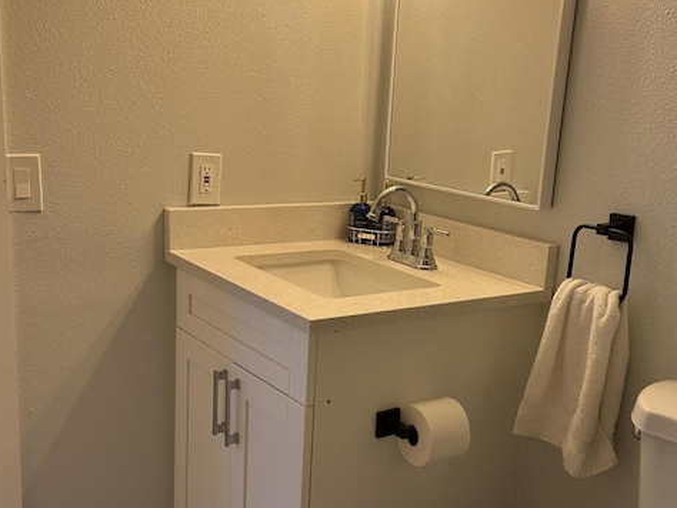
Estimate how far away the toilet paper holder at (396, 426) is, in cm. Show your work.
Opposite edges: (374, 429), (417, 429)
True size ~ 9.1 cm
Size in the image = 417 - 374 = 43 px
Focal length ~ 850 px
Distance = focal length * true size / size in the image = 850 * 9.1 / 43 = 179.9 cm
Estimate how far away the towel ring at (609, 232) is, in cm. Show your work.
Opposite edges: (631, 214), (621, 302)
True size ~ 18.5 cm
Size in the image = sqrt((631 - 621)**2 + (302 - 214)**2) = 89 px
Distance = focal length * true size / size in the image = 850 * 18.5 / 89 = 176.7 cm
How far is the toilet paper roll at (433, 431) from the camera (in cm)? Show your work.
Opposite edges: (398, 443), (470, 443)
True size ~ 15.0 cm
Size in the image = 470 - 398 = 72 px
Distance = focal length * true size / size in the image = 850 * 15.0 / 72 = 177.1 cm
